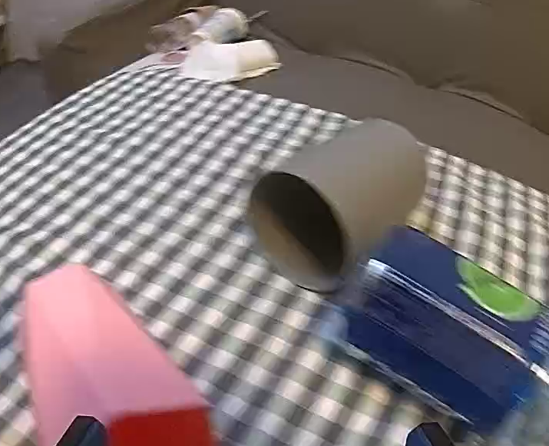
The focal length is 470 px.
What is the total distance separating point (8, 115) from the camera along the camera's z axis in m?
1.473

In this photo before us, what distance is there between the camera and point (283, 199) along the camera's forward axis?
28.2 cm

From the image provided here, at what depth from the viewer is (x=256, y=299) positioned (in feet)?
0.843

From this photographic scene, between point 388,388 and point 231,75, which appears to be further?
point 231,75

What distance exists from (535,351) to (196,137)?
0.300 metres

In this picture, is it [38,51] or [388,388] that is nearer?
[388,388]

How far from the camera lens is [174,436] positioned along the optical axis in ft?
0.474

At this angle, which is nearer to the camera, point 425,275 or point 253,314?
point 425,275

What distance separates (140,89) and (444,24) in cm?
79.2

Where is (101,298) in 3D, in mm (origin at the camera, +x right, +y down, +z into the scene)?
(-71, 29, 183)

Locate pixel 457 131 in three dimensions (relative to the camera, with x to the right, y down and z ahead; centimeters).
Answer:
(35.7, -18.9, 87.5)

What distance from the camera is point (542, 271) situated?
0.291m

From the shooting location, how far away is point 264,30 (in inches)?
45.09

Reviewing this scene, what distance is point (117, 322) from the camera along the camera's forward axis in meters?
0.172

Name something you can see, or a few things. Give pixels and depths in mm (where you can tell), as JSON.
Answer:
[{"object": "grey cup", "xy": [336, 214]}, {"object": "blue-labelled water bottle", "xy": [451, 329]}, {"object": "checked tablecloth", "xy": [183, 168], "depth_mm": 347}, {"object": "pink faceted cup", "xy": [106, 368], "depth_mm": 149}]

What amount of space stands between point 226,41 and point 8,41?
53.98 inches

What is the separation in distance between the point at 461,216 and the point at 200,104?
247 mm

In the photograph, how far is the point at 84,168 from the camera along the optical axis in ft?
1.119
